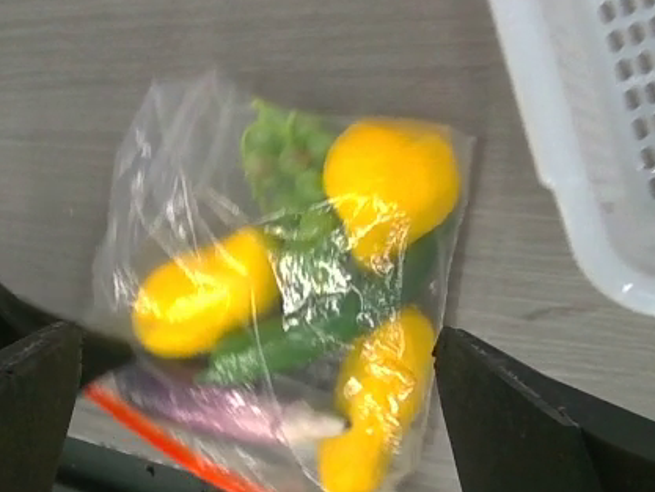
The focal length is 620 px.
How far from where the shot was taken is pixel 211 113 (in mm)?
417

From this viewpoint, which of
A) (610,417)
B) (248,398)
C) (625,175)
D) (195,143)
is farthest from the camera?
(195,143)

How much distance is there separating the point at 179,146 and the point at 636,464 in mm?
391

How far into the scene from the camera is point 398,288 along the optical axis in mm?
340

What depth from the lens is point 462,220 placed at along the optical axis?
36.7cm

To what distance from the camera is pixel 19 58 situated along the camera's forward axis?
1.540 ft

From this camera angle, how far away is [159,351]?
376mm

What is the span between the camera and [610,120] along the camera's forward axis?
1.098ft

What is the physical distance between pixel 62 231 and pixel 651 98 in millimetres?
397

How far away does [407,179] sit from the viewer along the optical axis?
32.4 cm

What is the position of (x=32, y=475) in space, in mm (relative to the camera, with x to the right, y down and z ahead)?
(-57, 44, 112)

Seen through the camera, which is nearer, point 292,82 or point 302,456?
point 302,456

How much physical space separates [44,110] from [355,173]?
0.279 m

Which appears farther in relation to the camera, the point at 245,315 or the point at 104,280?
the point at 104,280

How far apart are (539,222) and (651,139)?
0.220 feet

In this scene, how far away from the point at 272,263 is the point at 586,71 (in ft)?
0.635

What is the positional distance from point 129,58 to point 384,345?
276mm

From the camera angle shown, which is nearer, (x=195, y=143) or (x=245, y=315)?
(x=245, y=315)

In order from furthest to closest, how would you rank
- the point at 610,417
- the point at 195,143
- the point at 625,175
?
1. the point at 195,143
2. the point at 625,175
3. the point at 610,417

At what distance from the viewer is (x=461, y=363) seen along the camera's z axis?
0.433ft

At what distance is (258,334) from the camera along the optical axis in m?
0.359

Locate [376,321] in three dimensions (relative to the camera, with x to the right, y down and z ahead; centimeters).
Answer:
(2.6, 4.1, 33.8)

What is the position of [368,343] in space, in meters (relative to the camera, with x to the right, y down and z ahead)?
(0.022, 0.053, 0.338)
